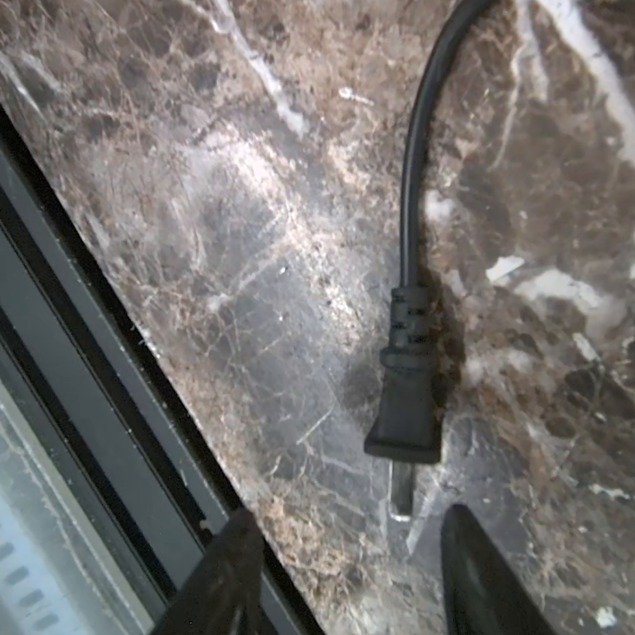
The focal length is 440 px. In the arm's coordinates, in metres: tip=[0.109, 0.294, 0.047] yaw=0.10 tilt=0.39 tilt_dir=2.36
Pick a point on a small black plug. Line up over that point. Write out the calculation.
Small black plug: pixel (404, 435)
Spot straight below the gripper: (372, 472)
Error right in the image ≈ 0.008 m
Error up in the image ≈ 0.010 m
Image right, in the arm's axes = (cos(yaw), sin(yaw)) = (cos(0.10), sin(0.10)) = (0.995, 0.100)
Image up, in the arm's axes = (-sin(yaw), cos(yaw)) = (-0.100, 0.995)
Move = error right × image right + error up × image up = 0.008 × (0.995, 0.100) + 0.010 × (-0.100, 0.995) = (0.007, 0.011) m
Goal = tip + move = (0.109, 0.294) + (0.007, 0.011) = (0.116, 0.305) m
Distance to move = √(0.007² + 0.011²) = 0.013 m
Lined up already (within 0.02 m)? 0.013 < 0.02, so yes
